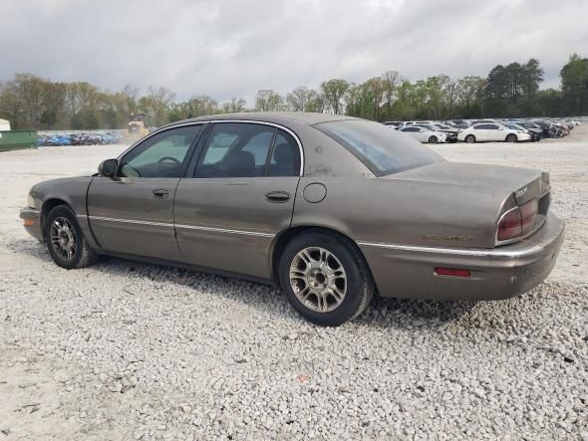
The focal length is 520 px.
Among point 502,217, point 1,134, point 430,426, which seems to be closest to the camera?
point 430,426

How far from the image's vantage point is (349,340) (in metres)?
3.46

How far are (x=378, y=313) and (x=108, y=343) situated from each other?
1949 mm

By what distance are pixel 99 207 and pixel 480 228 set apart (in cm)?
347

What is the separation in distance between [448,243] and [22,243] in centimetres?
563

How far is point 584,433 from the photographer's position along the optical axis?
2414mm

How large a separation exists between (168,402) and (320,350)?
1.01m

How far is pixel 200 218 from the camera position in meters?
4.13

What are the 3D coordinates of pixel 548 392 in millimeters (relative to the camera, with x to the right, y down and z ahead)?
(1348, 913, 2754)

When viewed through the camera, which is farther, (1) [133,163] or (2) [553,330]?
(1) [133,163]

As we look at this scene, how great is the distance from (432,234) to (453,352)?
2.51 ft

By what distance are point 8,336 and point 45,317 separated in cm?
37

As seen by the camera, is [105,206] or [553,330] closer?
[553,330]

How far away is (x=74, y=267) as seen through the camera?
5218 mm

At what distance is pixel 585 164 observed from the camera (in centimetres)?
1499

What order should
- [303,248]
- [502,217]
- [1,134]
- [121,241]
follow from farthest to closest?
[1,134] > [121,241] > [303,248] > [502,217]

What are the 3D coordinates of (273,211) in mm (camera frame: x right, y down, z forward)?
(-147, -65, 3711)

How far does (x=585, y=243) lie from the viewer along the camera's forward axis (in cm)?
560

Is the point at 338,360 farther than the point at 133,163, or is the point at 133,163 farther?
the point at 133,163

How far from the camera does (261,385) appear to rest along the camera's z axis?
9.69 ft

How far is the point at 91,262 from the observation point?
17.3ft

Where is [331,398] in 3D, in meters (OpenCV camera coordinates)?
(0.20, 0.97, 2.81)

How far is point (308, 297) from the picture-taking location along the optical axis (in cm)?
371
